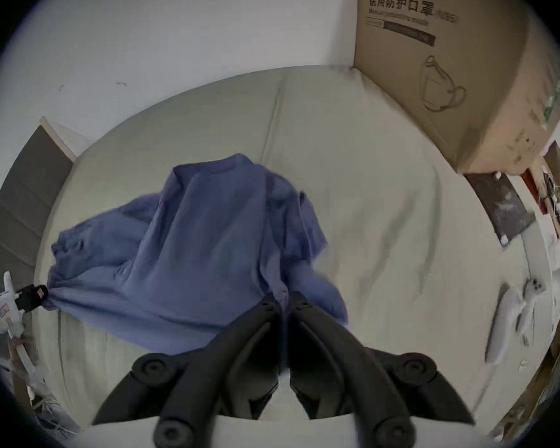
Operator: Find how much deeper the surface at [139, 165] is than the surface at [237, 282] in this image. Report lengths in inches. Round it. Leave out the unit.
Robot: 5
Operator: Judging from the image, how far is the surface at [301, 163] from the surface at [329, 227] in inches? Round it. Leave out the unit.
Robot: 4
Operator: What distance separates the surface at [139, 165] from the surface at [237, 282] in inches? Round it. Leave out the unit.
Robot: 14
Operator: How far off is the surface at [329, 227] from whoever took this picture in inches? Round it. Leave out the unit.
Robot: 8
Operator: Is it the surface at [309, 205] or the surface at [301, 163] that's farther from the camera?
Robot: surface at [301, 163]
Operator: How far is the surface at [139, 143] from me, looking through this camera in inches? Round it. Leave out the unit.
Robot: 15
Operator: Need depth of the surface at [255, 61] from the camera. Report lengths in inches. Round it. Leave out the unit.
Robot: 19
